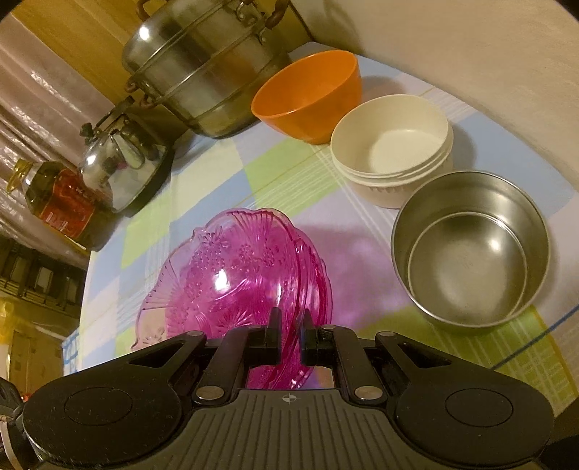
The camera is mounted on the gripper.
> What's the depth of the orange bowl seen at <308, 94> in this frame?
0.345 m
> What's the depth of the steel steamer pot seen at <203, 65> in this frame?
0.325 m
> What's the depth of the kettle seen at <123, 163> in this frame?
0.465 m
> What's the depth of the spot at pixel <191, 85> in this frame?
0.349 m
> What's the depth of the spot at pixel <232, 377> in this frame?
0.063 m
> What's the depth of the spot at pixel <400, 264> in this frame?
0.175 m
